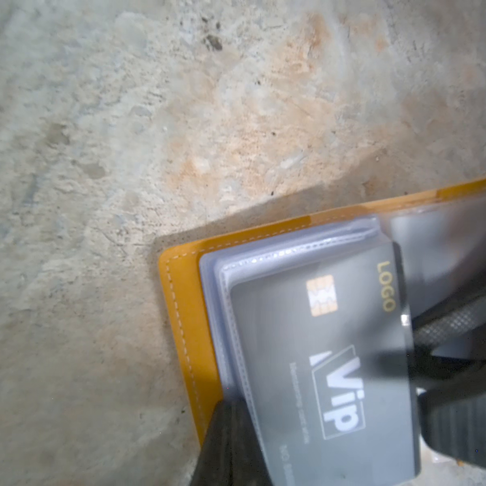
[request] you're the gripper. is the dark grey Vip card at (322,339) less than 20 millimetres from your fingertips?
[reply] No
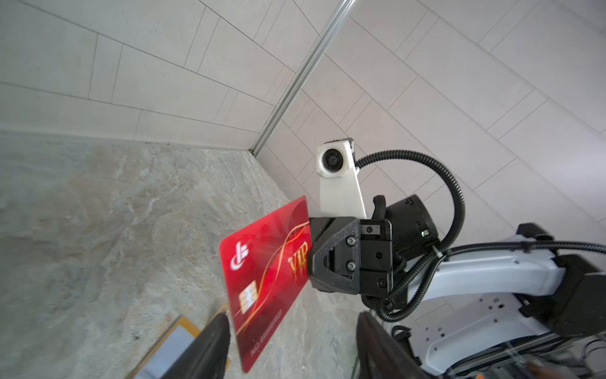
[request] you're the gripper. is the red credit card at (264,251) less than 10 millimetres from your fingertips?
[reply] No
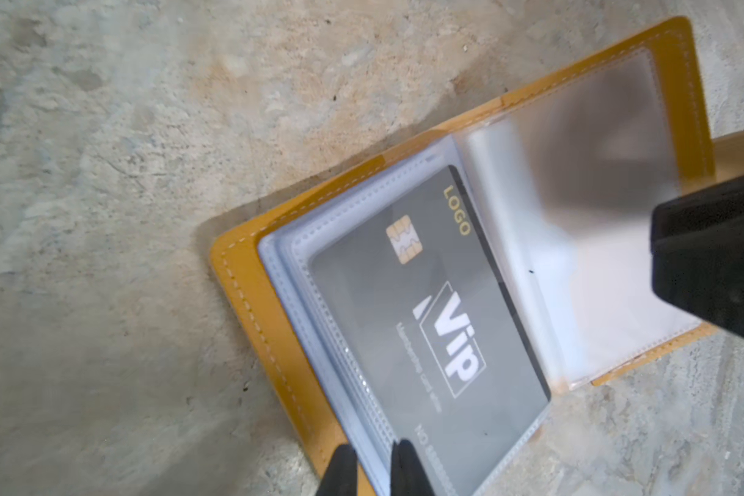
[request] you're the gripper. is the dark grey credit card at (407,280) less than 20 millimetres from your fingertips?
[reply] No
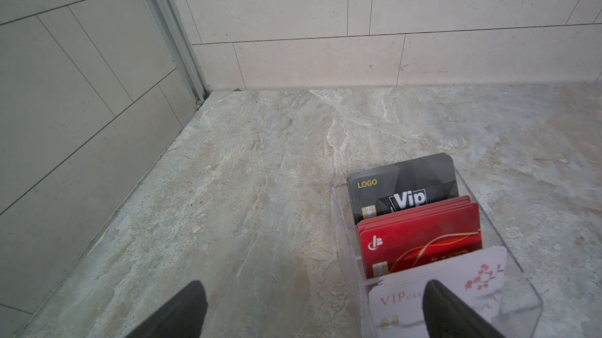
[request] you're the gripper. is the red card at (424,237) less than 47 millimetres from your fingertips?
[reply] No
